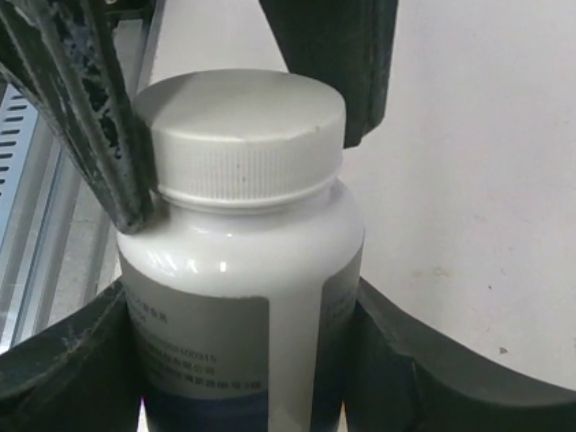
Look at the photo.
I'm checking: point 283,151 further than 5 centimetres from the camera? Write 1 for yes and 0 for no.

1

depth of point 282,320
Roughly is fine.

10 centimetres

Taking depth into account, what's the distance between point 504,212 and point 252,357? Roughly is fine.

27 centimetres

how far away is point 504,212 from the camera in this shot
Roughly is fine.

32 centimetres

